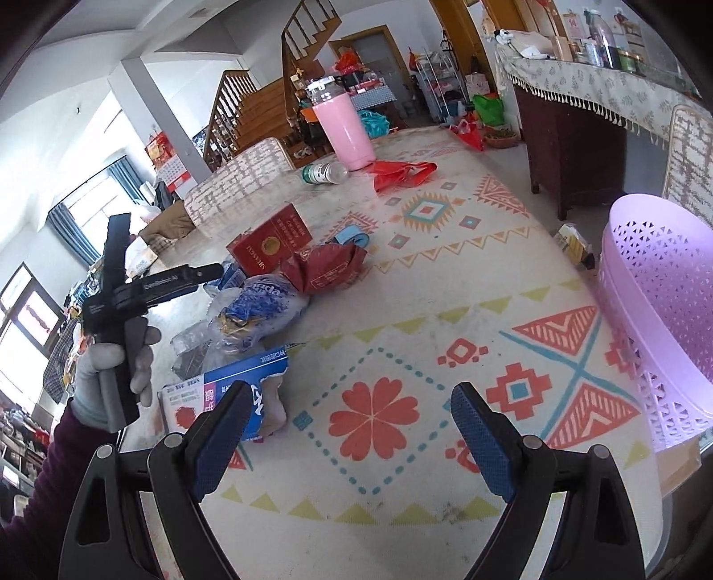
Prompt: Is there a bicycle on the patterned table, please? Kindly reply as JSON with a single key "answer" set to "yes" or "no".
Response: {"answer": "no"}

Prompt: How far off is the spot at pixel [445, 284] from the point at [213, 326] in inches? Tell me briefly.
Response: Approximately 7.1 inches.

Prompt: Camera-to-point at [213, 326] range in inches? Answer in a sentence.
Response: The camera is 7.6 inches from the point at [213, 326].

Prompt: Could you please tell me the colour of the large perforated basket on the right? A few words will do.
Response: Light purple

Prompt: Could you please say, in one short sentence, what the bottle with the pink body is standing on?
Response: The bottle is standing on the patterned table.

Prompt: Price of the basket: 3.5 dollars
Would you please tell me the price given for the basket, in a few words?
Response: 3.5 dollars

